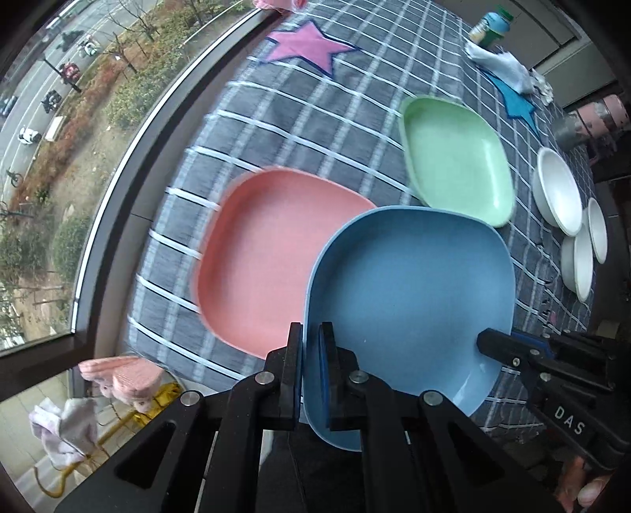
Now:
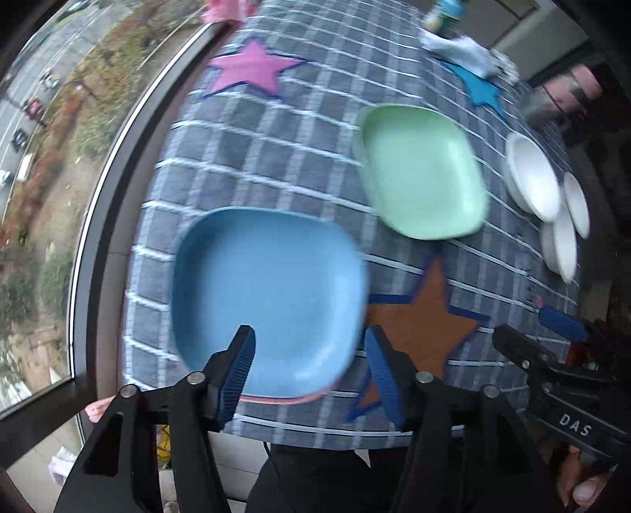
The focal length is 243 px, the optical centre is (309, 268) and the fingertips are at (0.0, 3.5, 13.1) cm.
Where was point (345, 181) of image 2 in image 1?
[385, 158]
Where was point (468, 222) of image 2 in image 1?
[497, 216]
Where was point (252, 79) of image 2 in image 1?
[306, 55]
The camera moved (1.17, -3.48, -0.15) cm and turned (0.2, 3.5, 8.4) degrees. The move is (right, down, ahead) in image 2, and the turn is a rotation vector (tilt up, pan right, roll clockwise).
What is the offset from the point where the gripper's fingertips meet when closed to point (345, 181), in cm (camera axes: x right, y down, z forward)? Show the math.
Match in image 1: (385, 158)
Lens distortion: too large to triangulate
Depth ~ 22.4 cm
Right of the camera ~ 3.5 cm
Down from the camera ~ -8.5 cm
From the fingertips = (right, down, depth) - fingertips = (3.5, -8.5, 22.4) - (0.0, 3.5, 13.1) = (3.5, -12.0, 9.3) cm
Would the fingertips close on that exact spot? no
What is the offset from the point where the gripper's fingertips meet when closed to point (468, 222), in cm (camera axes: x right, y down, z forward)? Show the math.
Match in image 1: (497, 216)
Lens distortion: too large to triangulate
Depth ~ 22.0 cm
Right of the camera ~ 17.4 cm
Down from the camera ~ -5.0 cm
From the fingertips = (right, down, depth) - fingertips = (17.4, -5.0, 22.0) - (0.0, 3.5, 13.1) = (17.4, -8.5, 8.9) cm
Would the fingertips close on that exact spot? no
